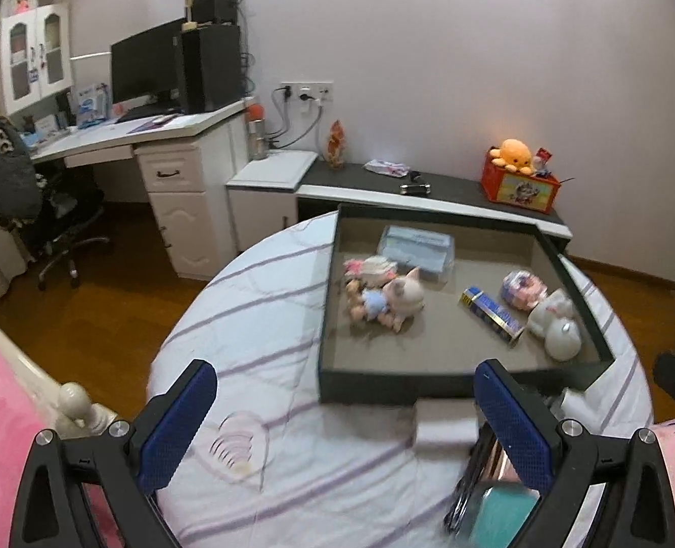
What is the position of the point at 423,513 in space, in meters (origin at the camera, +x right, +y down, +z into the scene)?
(0.062, 0.173, 0.169)

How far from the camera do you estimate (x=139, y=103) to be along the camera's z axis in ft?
4.158

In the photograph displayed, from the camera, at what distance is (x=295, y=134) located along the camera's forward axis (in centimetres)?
137.3

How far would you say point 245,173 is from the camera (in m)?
1.252

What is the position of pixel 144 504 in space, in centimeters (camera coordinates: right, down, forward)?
(-3.9, 4.6, 4.0)

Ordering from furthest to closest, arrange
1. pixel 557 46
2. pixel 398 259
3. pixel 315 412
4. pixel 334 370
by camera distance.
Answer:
pixel 557 46 > pixel 398 259 > pixel 315 412 > pixel 334 370

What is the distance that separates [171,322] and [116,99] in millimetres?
1237

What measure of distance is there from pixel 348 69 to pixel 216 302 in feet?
4.077

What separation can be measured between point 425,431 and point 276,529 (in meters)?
0.132

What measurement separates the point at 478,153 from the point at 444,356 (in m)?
1.315

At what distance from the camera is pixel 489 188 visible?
1225 mm

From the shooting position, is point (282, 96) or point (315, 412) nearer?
point (315, 412)

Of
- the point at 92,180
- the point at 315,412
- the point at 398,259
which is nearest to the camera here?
the point at 315,412

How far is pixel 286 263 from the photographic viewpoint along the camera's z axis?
0.374 m

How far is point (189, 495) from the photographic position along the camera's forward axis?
6.75 inches

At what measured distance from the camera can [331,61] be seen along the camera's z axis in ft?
3.698

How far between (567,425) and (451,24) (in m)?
1.432

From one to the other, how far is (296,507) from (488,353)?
0.739 ft

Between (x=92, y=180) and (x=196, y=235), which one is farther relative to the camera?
(x=92, y=180)

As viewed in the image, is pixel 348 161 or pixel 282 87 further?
pixel 348 161

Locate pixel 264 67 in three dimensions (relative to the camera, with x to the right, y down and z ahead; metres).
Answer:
(-0.340, -0.943, 1.176)

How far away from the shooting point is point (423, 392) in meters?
0.220

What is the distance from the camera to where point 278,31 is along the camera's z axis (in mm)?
1047
